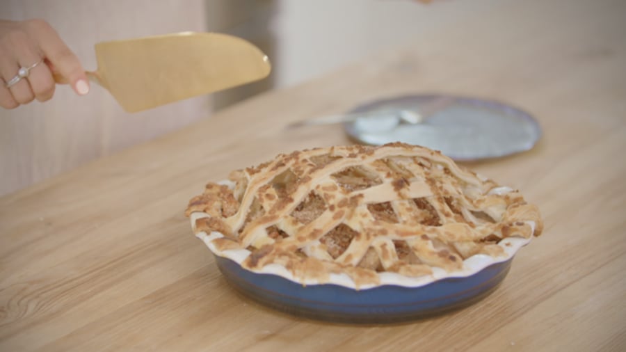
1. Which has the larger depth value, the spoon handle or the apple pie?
the spoon handle
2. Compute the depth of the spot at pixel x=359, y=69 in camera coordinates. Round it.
about 137 centimetres
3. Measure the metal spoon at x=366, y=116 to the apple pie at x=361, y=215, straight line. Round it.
about 37 centimetres
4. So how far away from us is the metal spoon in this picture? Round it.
about 117 centimetres
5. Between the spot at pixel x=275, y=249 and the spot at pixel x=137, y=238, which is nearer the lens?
the spot at pixel x=275, y=249
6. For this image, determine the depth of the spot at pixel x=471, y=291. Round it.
about 82 centimetres
